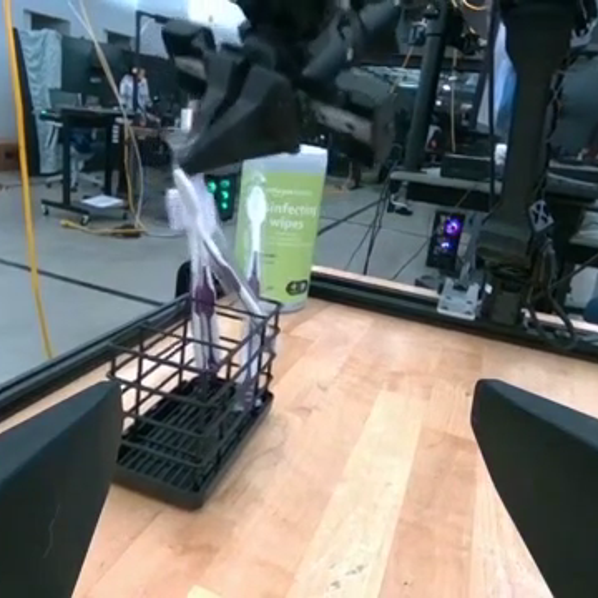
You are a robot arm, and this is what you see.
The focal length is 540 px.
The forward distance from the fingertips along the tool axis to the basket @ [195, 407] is 29.1 cm.
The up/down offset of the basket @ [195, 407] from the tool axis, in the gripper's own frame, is 17.6 cm down.
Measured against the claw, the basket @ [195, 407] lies left.
